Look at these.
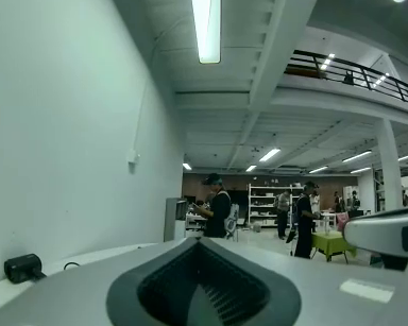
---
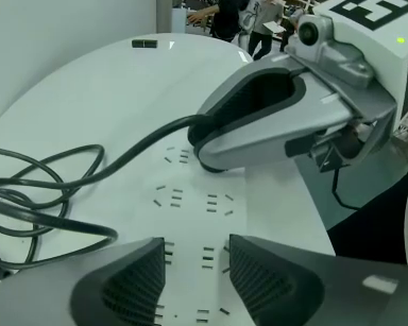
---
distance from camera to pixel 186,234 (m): 0.1
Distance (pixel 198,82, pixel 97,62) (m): 0.3
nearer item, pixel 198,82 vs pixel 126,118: pixel 126,118
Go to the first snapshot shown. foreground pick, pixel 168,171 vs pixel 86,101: pixel 86,101
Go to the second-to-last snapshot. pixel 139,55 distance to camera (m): 1.1
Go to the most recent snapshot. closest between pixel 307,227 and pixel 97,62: pixel 307,227
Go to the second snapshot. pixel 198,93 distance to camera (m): 0.3
